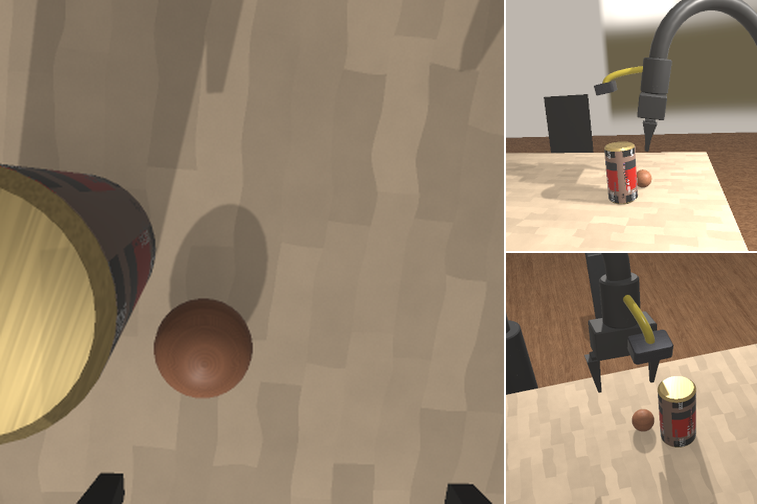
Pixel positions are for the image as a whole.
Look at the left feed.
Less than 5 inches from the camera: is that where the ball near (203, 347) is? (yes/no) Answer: no
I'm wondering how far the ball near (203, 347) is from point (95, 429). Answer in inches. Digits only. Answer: 3.4
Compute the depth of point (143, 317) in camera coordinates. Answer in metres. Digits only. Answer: 0.232
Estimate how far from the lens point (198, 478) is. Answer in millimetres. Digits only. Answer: 245
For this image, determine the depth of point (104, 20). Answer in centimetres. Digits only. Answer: 21.4
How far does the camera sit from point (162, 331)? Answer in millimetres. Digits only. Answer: 204
